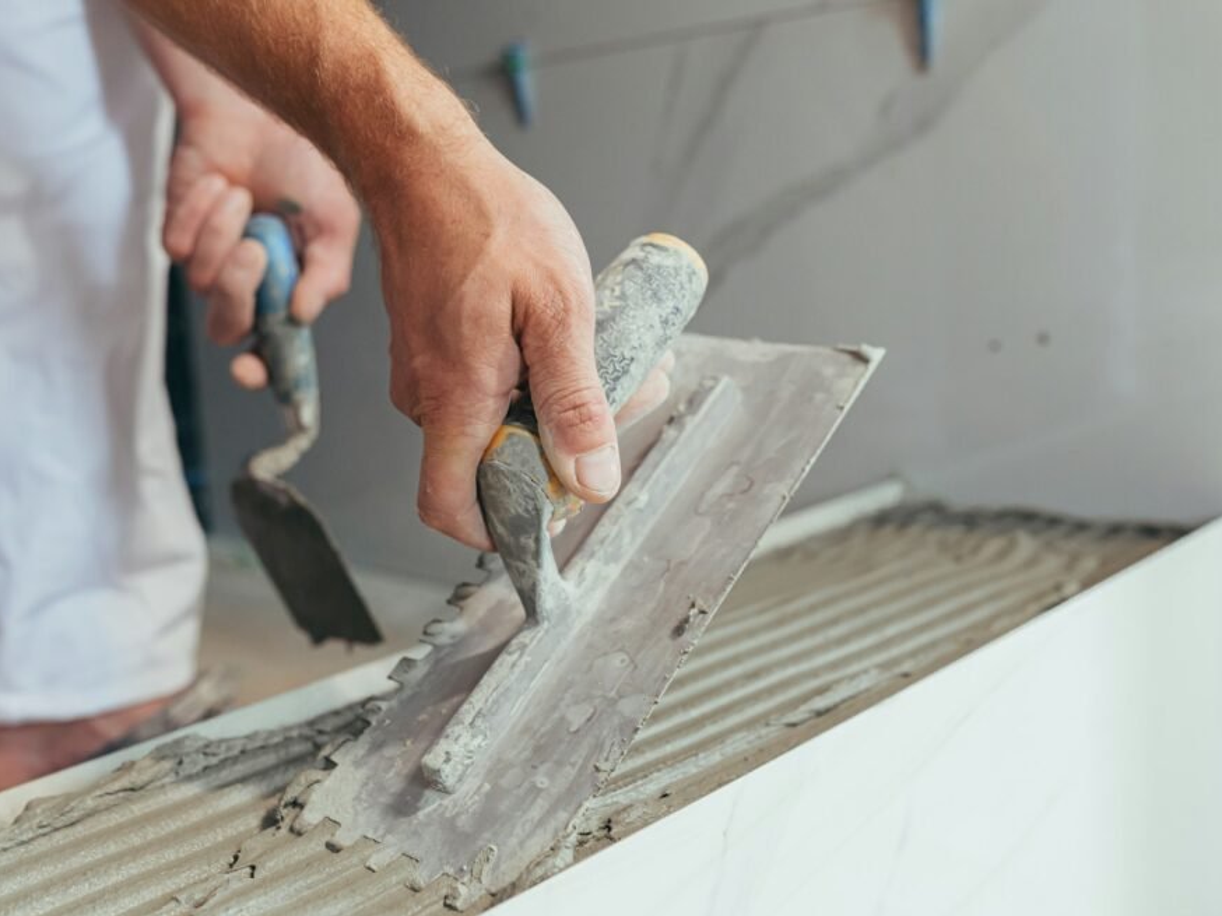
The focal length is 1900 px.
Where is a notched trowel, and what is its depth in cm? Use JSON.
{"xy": [592, 613], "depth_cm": 80.7}
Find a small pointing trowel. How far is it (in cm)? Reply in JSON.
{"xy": [262, 476], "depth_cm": 102.4}
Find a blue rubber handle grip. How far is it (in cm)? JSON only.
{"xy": [281, 322], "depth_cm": 103.2}
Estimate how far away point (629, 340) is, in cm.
77.5
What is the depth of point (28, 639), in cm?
109.2
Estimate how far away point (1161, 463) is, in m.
1.053
